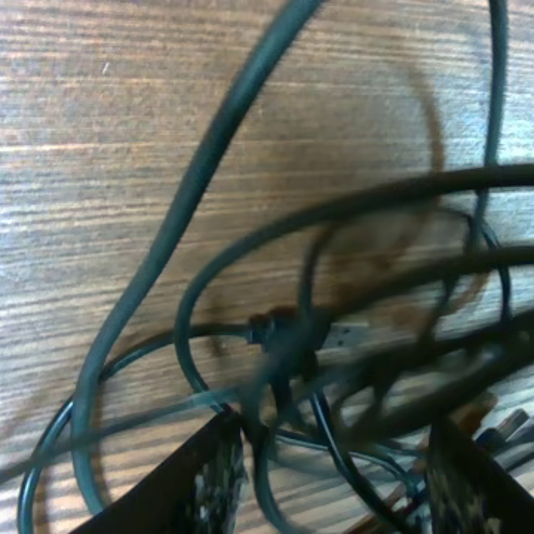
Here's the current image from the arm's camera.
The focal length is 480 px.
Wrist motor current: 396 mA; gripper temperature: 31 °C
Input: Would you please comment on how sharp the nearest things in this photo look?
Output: The things nearest the camera are out of focus and look blurry.
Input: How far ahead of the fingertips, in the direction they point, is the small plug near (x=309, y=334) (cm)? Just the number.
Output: 5.2
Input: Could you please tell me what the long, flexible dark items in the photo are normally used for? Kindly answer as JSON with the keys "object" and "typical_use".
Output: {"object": "cables", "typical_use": "carrying electrical power or data between devices"}
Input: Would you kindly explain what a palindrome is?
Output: A palindrome is a word or phrase that reads the same forwards and backwards, such as "level".
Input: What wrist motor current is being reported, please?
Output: It is 396 mA.
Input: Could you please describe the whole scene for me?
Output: Several dark cables lie looped and tangled over a brown surface with a streaky wood-grain pattern. A plug with a metal end sits among them near the middle, and dark gripper fingers reach in from the bottom edge.
